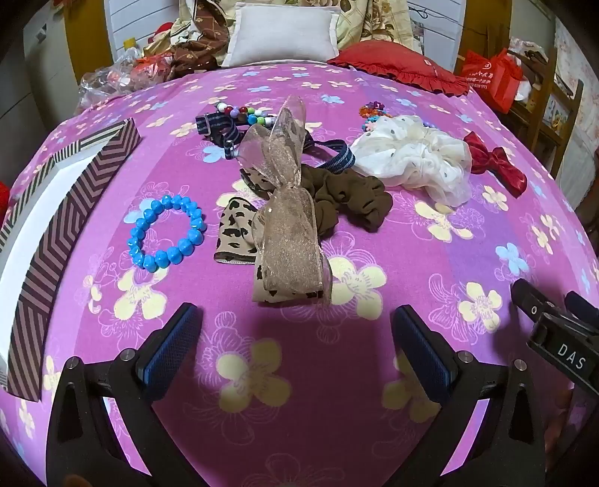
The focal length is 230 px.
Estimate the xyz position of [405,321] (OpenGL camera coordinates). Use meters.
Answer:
(0.050, -0.035, -0.094)

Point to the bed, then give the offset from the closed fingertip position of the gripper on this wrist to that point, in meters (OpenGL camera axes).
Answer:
(337, 94), offset (0.066, 0.276, -0.179)

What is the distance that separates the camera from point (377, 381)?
93 millimetres

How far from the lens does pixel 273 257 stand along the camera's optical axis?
98mm

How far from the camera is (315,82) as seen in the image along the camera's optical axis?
347 millimetres

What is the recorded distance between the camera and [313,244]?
100mm

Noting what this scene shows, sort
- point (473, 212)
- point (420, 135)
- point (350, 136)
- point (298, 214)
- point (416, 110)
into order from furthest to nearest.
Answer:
point (416, 110) > point (350, 136) > point (420, 135) > point (473, 212) > point (298, 214)

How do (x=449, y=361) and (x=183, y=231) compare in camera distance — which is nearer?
(x=449, y=361)

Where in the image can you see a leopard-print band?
(235, 228)

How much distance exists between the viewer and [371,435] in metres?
0.077

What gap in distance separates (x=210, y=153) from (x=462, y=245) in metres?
0.235

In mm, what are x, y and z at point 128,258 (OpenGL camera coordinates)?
(-120, -10, -133)

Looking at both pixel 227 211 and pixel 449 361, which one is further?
pixel 227 211

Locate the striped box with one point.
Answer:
(56, 232)

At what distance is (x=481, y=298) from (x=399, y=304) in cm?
6.7

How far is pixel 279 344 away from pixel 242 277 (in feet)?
0.141

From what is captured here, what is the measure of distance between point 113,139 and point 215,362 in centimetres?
25.6

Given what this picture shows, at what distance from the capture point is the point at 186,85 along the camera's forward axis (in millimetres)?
406

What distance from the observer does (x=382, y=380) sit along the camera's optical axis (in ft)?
0.307

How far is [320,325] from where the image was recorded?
0.367 feet
